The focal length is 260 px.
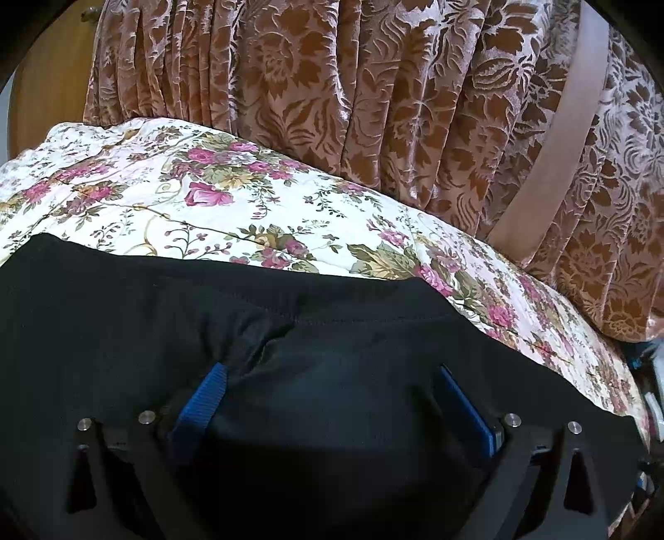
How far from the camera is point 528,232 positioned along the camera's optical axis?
15.44 inches

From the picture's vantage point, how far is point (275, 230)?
21.8 centimetres

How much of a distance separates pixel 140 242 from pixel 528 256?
63.1 centimetres

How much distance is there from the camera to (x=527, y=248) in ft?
1.35

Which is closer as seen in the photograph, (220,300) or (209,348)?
(209,348)

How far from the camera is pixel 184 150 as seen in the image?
11.97 inches

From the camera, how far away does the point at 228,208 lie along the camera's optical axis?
0.23 metres

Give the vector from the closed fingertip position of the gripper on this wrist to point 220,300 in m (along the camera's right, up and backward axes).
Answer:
(-0.060, 0.029, -0.001)

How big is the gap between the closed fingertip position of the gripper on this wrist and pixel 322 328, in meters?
0.02

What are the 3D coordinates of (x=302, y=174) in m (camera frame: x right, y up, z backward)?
(-0.043, 0.178, -0.366)

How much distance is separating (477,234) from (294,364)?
506 mm

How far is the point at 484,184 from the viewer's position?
14.31 inches

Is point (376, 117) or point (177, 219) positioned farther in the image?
point (376, 117)

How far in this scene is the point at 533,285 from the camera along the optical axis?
407 mm

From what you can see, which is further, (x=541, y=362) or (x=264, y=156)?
(x=264, y=156)

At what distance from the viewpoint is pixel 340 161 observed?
430 millimetres

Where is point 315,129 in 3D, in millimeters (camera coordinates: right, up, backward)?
(-26, 279, -383)

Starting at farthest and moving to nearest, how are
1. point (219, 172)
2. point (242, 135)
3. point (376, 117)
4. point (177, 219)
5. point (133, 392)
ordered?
point (242, 135) > point (376, 117) > point (219, 172) > point (177, 219) > point (133, 392)

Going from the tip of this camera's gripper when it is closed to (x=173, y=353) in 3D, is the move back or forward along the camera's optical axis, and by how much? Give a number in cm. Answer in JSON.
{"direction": "back", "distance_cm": 2.9}

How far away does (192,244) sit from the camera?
181 millimetres

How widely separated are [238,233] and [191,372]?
0.14 metres

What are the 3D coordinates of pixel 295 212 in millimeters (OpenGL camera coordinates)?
(-37, 81, -261)

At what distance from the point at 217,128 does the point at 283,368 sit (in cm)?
50.1

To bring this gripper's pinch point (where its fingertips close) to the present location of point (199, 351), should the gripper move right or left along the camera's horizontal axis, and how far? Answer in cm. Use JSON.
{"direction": "left", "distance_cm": 6.2}

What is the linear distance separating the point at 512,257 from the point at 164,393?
0.59 m

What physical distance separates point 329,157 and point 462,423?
0.46 meters

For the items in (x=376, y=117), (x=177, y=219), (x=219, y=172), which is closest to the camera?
(x=177, y=219)
